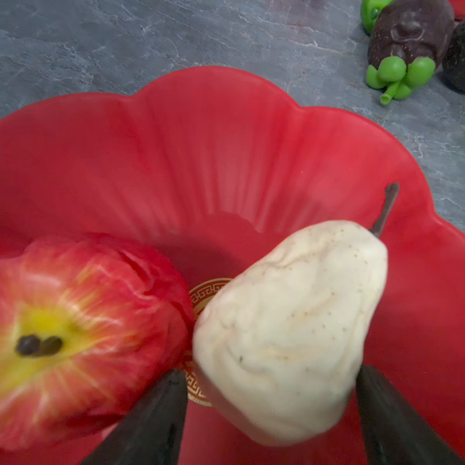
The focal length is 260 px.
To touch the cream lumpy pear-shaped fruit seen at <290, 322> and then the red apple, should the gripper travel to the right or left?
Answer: left
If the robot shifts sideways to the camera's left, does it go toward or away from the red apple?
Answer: toward
